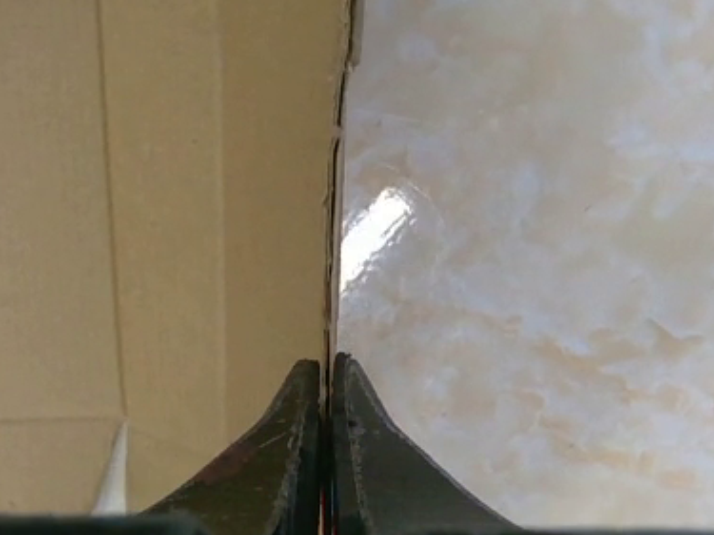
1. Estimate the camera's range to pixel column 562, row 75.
The camera sees pixel column 562, row 75 at a depth of 0.269 metres.
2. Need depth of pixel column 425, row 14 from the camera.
The estimated depth of pixel column 425, row 14 from the camera is 0.256 metres.
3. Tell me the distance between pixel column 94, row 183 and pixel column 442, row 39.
Pixel column 94, row 183 and pixel column 442, row 39 are 0.129 metres apart.
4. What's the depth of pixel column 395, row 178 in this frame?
The camera is separated from pixel column 395, row 178 by 0.271 metres.
